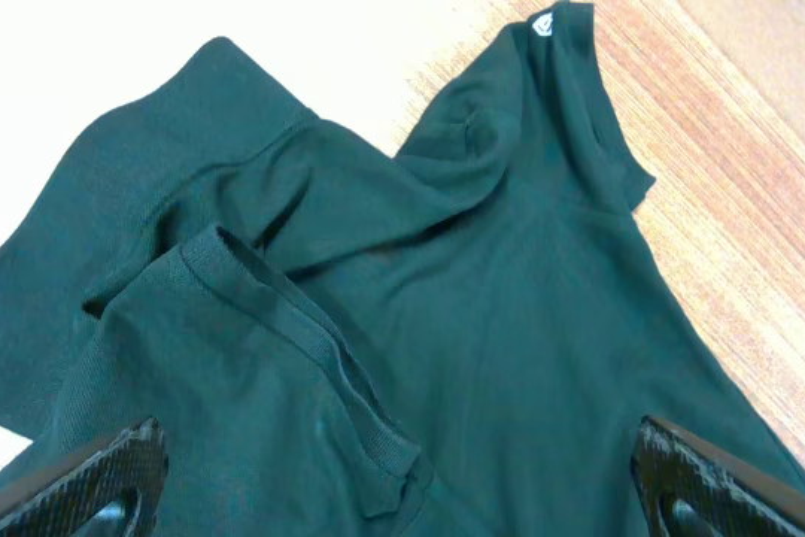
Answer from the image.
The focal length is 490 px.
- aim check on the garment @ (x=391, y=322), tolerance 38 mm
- no
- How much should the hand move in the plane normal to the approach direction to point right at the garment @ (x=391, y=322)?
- left: 6 mm, down: 62 mm
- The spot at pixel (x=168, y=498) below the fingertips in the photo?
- yes
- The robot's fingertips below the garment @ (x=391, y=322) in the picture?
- yes
